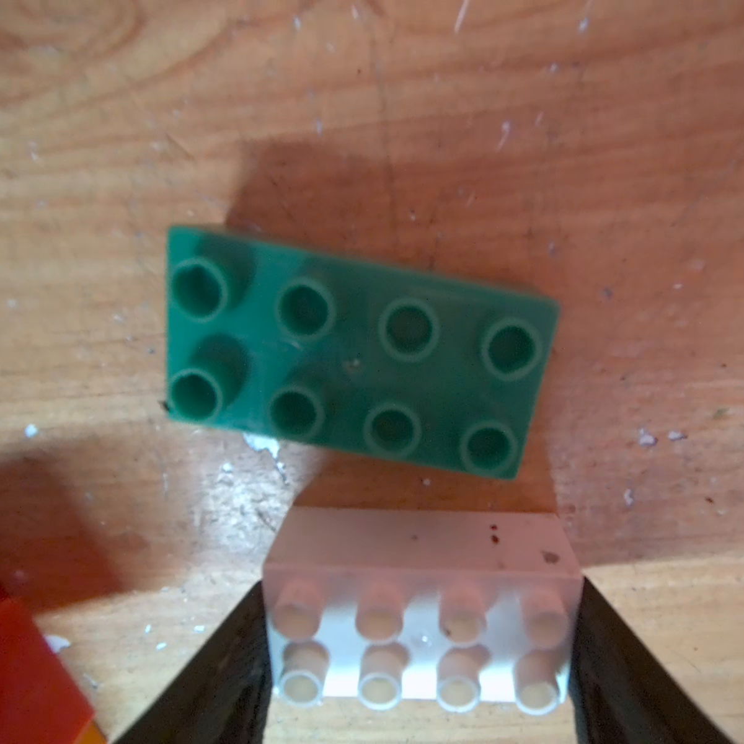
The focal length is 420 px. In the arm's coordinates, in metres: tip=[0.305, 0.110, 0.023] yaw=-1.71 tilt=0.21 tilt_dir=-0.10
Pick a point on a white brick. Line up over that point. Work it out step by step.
White brick: pixel (420, 547)
Where the gripper would land: (426, 601)
Offset right in the image ≈ -0.001 m
Offset up in the image ≈ 0.015 m
Image right, in the arm's axes = (cos(yaw), sin(yaw)) = (cos(-1.71), sin(-1.71)) = (-0.139, -0.990)
Image up, in the arm's axes = (-sin(yaw), cos(yaw)) = (0.990, -0.139)
Move = offset right × image right + offset up × image up = -0.001 × (-0.139, -0.990) + 0.015 × (0.990, -0.139) = (0.015, -0.001) m
Goal = tip + move = (0.305, 0.110) + (0.015, -0.001) = (0.320, 0.109) m
Distance to move = √(0.015² + (-0.001)²) = 0.015 m
Lined up to begin with (within 0.02 m)? 0.015 < 0.02, so yes
